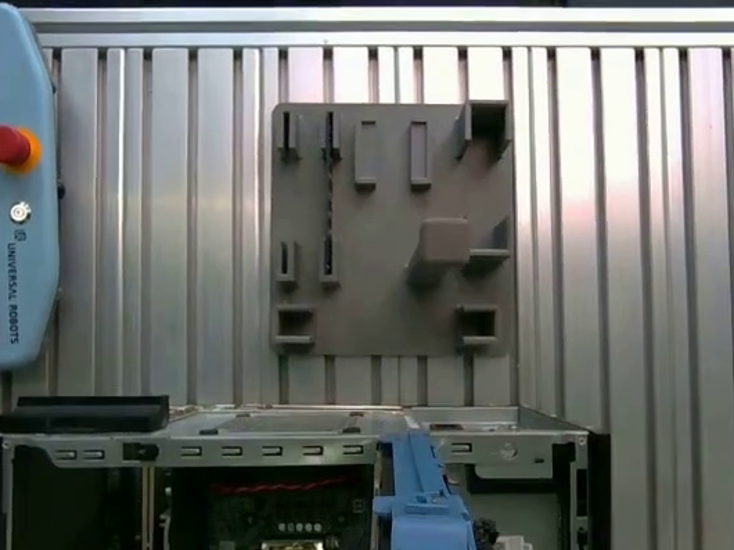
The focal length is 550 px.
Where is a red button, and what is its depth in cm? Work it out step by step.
Location: (7, 146)
Endpoints: (2, 162), (14, 128)
Apparent size = √((14 - 2)² + (162 - 128)²) = 36 px
Actual size ≈ 2.7 cm
Depth = focal length × actual size / apparent size = 550 × 2.7 / 36 = 41.2 cm
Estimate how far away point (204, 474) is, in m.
0.448
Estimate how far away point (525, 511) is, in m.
0.315
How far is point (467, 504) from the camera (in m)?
0.312
